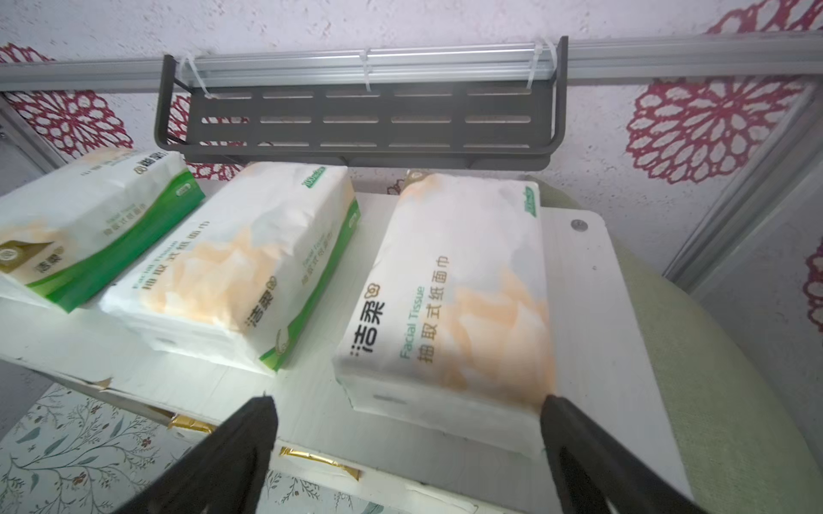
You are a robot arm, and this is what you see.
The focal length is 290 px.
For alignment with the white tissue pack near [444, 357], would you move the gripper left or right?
right
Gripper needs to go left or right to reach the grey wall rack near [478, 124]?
right
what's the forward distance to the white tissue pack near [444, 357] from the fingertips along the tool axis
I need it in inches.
1 in
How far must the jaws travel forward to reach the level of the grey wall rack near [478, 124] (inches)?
12 in
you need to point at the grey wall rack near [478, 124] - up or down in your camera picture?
up
